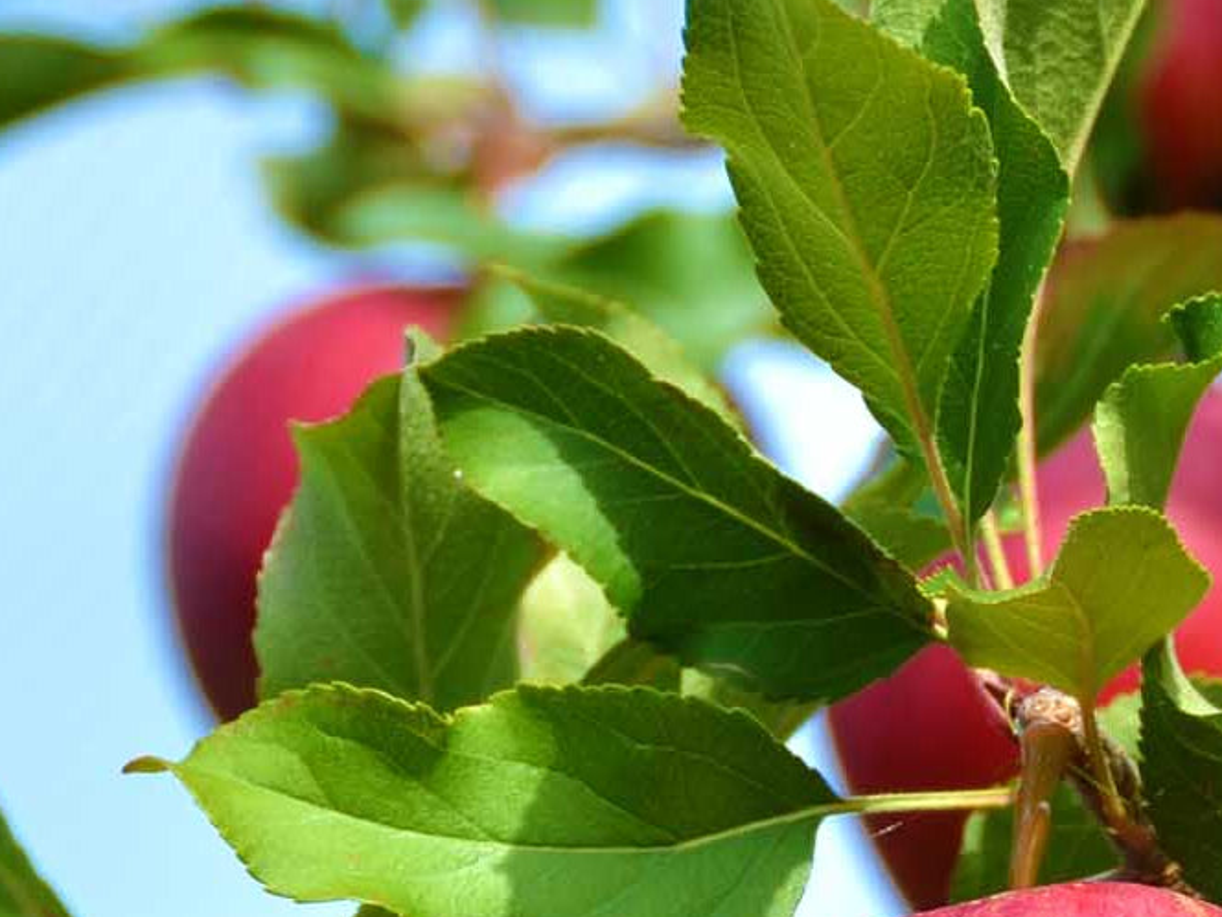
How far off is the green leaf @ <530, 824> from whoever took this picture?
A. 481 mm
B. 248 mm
A. 481 mm
